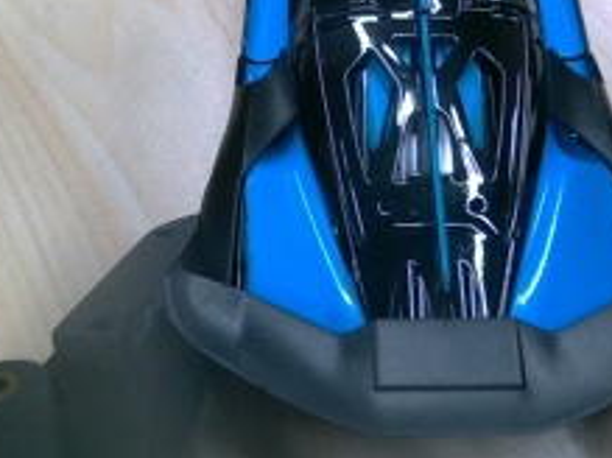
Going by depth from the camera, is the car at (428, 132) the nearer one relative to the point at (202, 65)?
Yes.
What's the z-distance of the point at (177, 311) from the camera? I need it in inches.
2.6 inches.
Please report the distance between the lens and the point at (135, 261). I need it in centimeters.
7.8 centimeters.
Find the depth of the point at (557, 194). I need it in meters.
0.072 meters.
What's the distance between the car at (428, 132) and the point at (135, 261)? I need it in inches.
1.6 inches.
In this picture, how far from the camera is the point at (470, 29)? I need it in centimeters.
8.5 centimeters.
